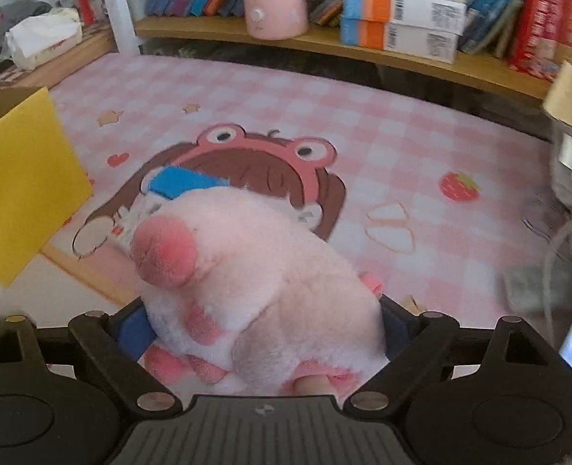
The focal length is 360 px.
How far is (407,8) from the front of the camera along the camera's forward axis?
0.34 metres

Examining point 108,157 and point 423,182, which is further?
point 108,157

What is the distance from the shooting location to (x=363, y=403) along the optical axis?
0.06m

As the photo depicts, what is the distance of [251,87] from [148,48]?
0.32 meters

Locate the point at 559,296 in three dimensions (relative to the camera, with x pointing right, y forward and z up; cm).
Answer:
(18.6, 19.3, -4.6)

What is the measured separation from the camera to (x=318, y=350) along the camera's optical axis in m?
0.10

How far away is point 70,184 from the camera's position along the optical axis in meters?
0.28

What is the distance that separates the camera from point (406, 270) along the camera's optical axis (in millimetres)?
244

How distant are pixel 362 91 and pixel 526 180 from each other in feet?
0.71

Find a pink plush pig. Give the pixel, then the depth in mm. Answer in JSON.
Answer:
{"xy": [259, 289], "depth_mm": 99}

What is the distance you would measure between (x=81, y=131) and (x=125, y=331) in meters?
0.39

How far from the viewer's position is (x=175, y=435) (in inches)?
1.95

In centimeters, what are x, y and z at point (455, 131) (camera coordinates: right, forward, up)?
(18.3, 34.9, 10.4)

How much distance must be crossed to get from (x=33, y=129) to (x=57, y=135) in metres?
0.03

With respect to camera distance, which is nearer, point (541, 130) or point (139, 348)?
point (139, 348)

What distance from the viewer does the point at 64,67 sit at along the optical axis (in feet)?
1.66

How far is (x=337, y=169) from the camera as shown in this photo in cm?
31.7

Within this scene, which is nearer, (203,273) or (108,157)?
(203,273)
